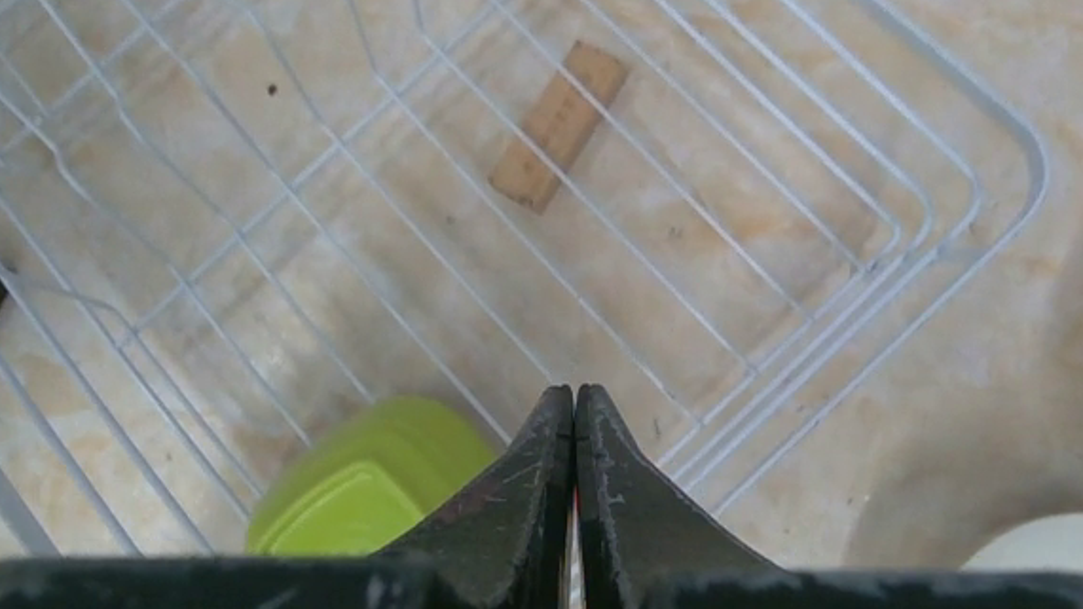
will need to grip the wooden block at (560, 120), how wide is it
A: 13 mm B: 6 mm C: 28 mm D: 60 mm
C: 28 mm
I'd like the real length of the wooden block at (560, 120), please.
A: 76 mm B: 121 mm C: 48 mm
A: 76 mm
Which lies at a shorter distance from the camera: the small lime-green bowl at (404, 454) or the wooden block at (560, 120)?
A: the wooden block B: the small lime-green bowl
B: the small lime-green bowl
